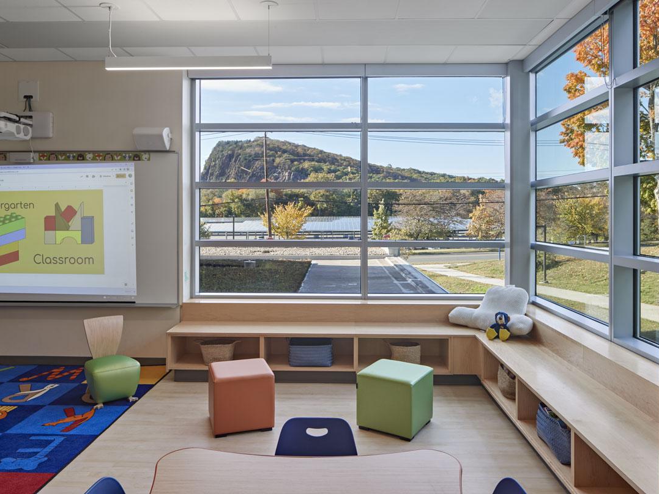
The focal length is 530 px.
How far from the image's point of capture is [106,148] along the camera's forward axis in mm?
5151

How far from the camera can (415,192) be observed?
5485 millimetres

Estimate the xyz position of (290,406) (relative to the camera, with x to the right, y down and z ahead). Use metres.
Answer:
(-0.31, 1.27, 4.20)

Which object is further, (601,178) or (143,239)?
(143,239)

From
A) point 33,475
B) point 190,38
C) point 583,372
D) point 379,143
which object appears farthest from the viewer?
point 379,143

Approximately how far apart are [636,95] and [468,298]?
8.34ft

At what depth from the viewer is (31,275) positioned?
5.19m

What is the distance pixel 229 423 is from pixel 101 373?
3.97 ft

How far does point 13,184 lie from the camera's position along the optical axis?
203 inches

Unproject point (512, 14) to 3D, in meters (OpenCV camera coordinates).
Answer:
(1.38, -1.76, 4.02)

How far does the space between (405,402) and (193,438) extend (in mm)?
1463

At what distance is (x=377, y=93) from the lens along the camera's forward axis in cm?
543

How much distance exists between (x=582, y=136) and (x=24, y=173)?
5.09 m

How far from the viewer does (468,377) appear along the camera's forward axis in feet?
15.7

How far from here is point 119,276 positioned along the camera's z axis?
5.16 meters

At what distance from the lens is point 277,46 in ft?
15.5

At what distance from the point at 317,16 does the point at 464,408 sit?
325 cm

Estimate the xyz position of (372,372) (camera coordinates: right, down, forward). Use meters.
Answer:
(0.31, 0.89, 3.76)

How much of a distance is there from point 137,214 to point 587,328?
4.13 m

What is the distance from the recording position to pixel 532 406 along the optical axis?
3.65 m

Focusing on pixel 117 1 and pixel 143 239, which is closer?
pixel 117 1

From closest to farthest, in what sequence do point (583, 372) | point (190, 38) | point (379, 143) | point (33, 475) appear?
point (33, 475), point (583, 372), point (190, 38), point (379, 143)

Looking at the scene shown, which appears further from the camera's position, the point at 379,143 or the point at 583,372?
the point at 379,143
